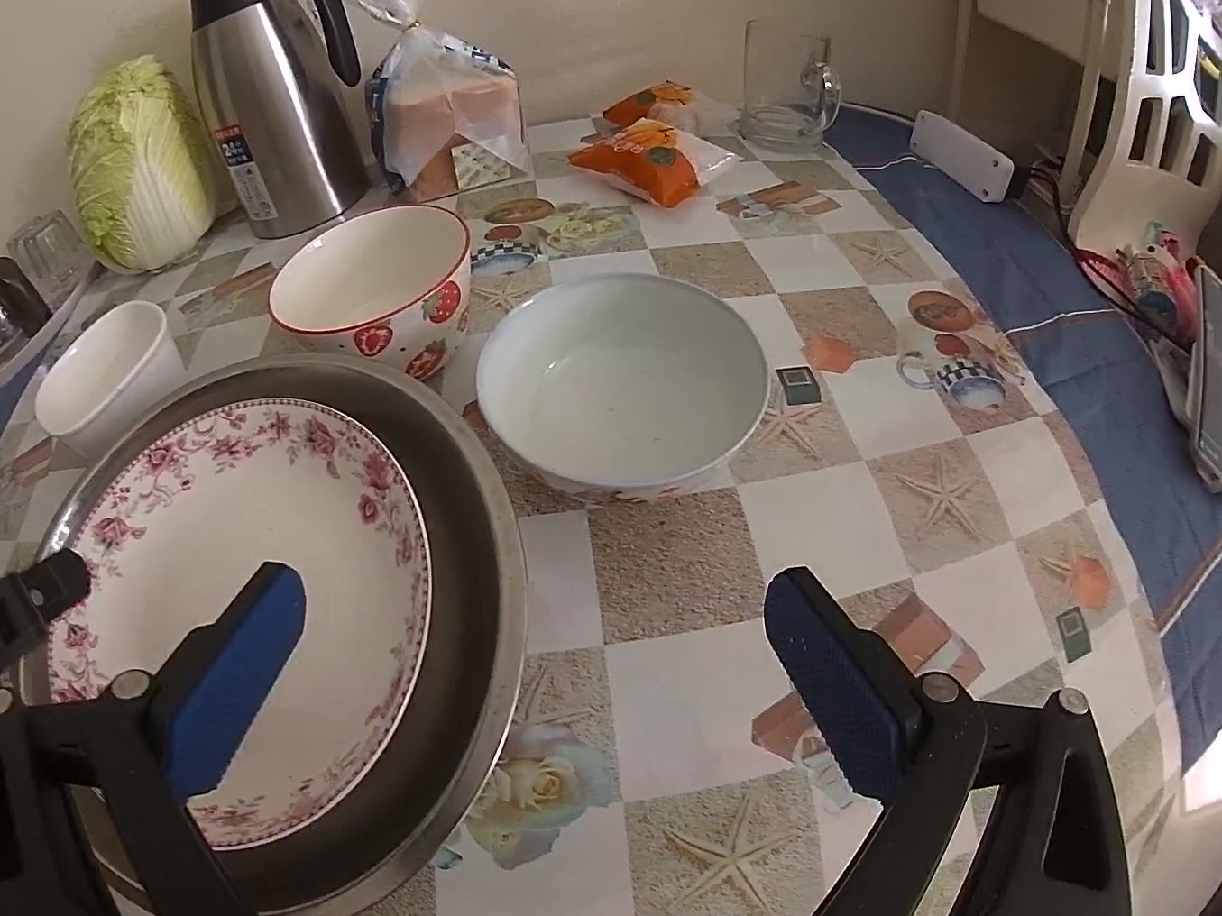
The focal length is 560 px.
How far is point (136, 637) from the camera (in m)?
0.18
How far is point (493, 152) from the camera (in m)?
0.41
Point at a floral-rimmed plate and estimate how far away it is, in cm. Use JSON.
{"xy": [277, 479], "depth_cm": 21.6}
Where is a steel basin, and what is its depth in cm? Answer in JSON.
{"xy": [382, 833], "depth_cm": 10.8}
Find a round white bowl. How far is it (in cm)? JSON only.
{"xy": [618, 385], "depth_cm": 24.8}
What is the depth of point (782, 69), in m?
0.40
